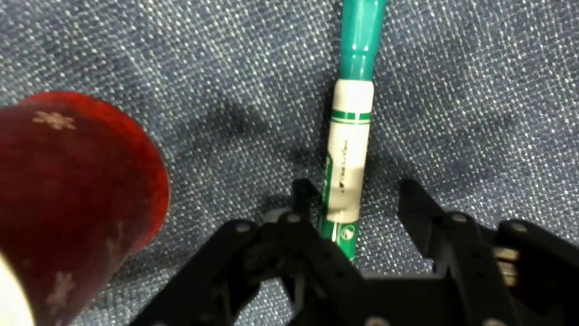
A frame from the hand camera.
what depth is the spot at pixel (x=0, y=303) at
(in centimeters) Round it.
8 centimeters.
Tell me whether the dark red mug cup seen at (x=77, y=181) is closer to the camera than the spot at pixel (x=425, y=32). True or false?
True
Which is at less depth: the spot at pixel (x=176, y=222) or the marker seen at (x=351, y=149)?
It's the marker seen at (x=351, y=149).
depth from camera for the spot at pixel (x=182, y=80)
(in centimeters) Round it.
Roughly 15 centimeters.
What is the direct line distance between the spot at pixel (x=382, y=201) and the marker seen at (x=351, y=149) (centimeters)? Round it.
4 centimeters or so.
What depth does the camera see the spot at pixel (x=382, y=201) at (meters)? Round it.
0.17 meters from the camera.
